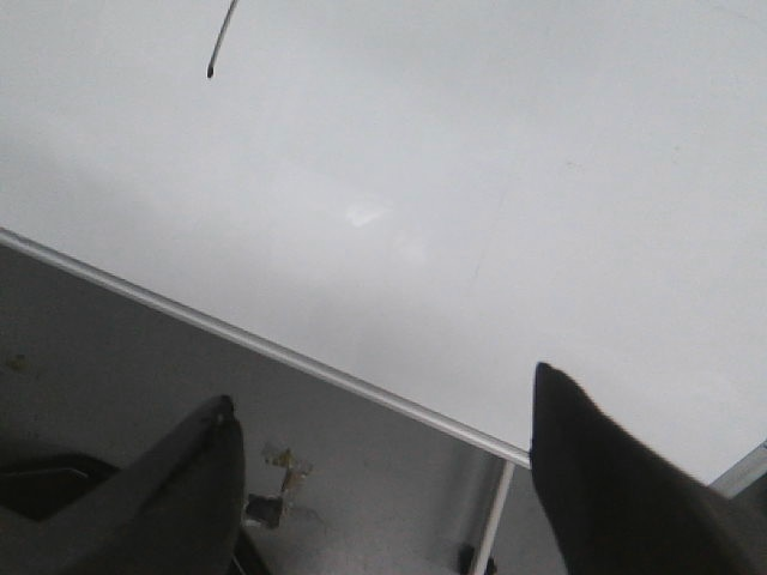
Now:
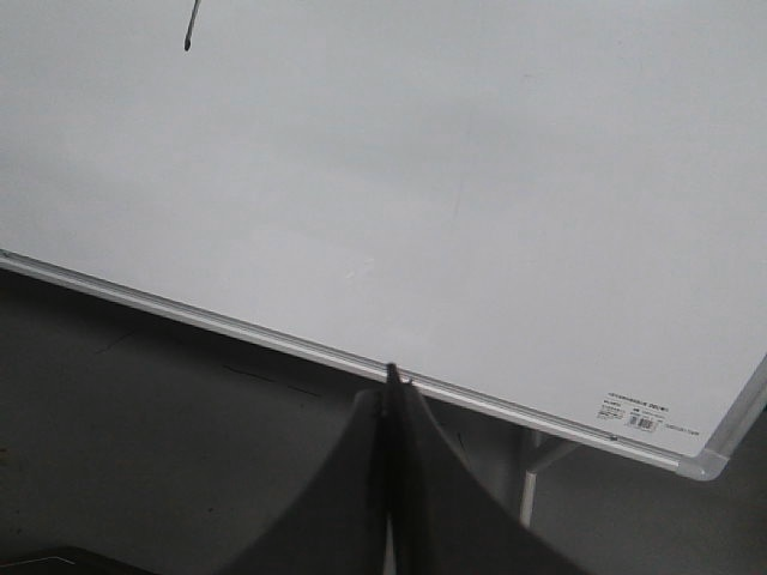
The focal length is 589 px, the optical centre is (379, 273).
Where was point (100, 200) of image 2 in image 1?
[115, 207]
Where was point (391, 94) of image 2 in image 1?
[422, 158]
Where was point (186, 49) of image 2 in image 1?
[208, 77]
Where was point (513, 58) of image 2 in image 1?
[557, 146]
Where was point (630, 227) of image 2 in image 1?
[651, 319]
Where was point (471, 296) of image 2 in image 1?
[480, 350]
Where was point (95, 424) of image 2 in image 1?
[108, 340]
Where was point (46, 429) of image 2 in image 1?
[61, 340]
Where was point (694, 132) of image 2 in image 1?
[735, 247]
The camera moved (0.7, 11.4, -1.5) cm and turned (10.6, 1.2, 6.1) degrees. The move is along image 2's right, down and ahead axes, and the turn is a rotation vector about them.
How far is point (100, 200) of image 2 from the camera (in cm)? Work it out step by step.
Match in image 1: (115, 207)
Lens distortion: small
With the camera's turn undone = (115, 207) rotated by (-10.6, -1.2, -6.1) degrees = (100, 345)
Shift in y = 345 − 200 = 145 px
Pixels from centre = 345 − 273 = 72 px
Depth = (focal length × move down − pixels from centre × move ahead) ÷ shift = (589 × 11.4 − 72 × (-1.5)) ÷ 145 = (6714.6 − (-108)) ÷ 145 = 6822.6 ÷ 145 = 47.1 cm
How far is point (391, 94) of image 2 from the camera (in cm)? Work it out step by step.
Match in image 1: (422, 158)
Lens distortion: small
With the camera's turn undone = (422, 158) rotated by (-10.6, -1.2, -6.1) degrees = (402, 265)
Shift in y = 265 − 94 = 171 px
Pixels from centre = 265 − 273 = -8 px
Depth = (focal length × move down − pixels from centre × move ahead) ÷ shift = (589 × 11.4 − (-8) × (-1.5)) ÷ 171 = (6714.6 − 12) ÷ 171 = 6702.6 ÷ 171 = 39.2 cm
